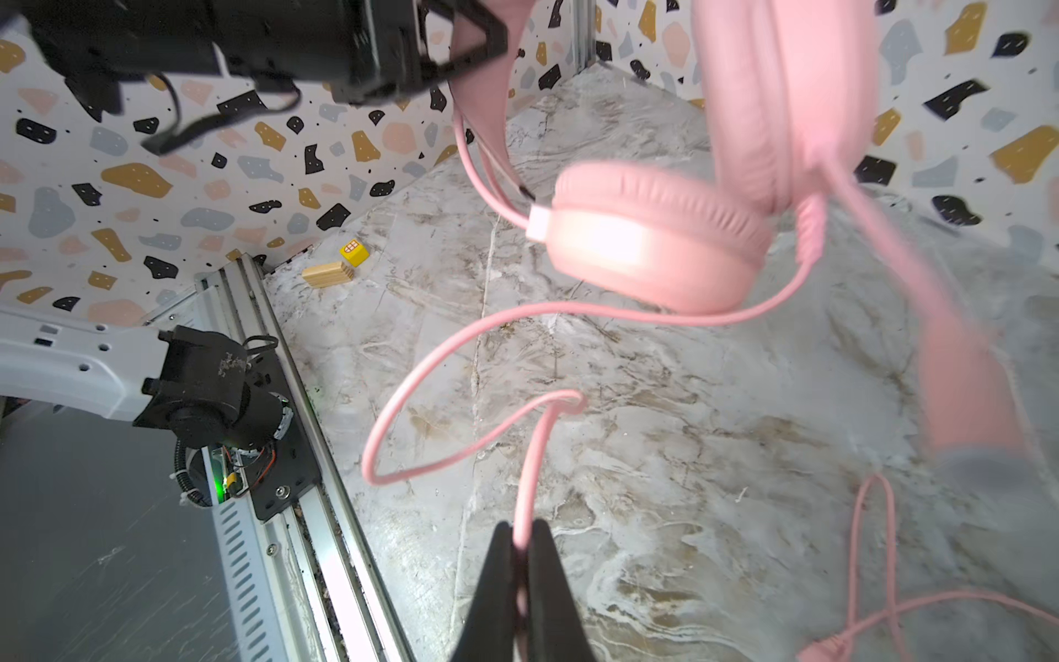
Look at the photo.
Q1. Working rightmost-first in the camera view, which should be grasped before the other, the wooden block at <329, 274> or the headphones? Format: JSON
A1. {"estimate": "the headphones"}

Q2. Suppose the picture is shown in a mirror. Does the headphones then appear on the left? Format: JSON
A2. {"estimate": "yes"}

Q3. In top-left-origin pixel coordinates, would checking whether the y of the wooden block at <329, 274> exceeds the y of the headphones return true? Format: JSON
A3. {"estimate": "yes"}

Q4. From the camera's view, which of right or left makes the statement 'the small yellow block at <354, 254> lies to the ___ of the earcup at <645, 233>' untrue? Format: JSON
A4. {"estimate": "right"}

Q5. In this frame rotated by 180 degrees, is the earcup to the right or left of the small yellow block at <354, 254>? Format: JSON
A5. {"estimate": "left"}

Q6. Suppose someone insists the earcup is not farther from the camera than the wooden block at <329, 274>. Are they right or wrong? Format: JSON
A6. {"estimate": "right"}

